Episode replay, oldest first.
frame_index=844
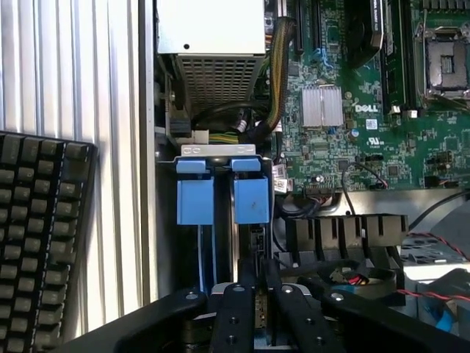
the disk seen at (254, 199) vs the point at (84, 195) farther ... The point at (84, 195)
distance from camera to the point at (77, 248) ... 30.1 centimeters
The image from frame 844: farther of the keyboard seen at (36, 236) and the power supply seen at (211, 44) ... The keyboard
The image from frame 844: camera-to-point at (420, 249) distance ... 29.7 centimeters
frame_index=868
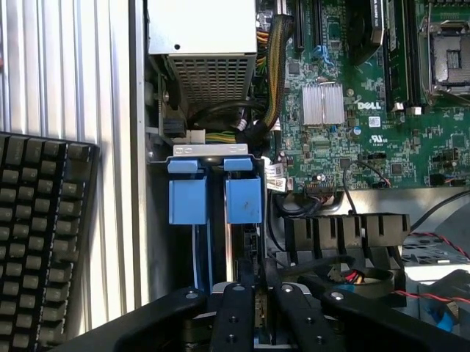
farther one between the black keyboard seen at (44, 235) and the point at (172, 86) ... The black keyboard seen at (44, 235)
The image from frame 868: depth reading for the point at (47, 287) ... 28.7 centimeters
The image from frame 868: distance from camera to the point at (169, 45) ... 16.5 centimeters
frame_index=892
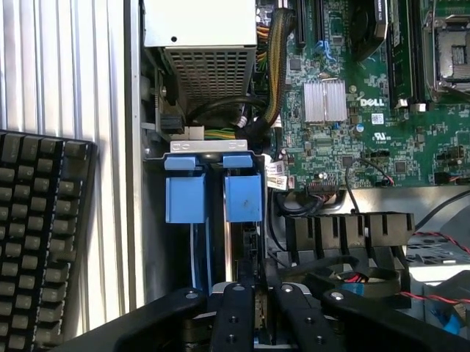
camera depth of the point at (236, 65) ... 18.4 centimeters
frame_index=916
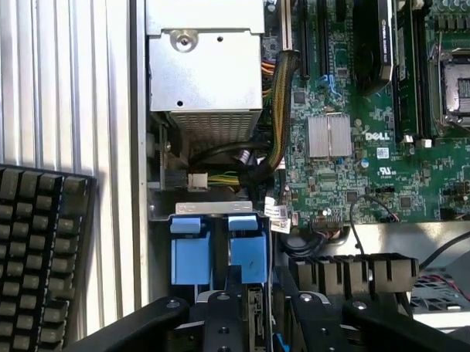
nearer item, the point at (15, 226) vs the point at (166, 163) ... The point at (166, 163)
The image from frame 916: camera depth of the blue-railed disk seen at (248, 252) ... 17.6 centimeters
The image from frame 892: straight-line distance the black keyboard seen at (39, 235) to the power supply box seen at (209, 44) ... 25.9 centimeters
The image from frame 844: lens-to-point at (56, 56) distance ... 32.7 centimeters
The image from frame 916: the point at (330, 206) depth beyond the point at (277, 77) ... 7.9 centimeters
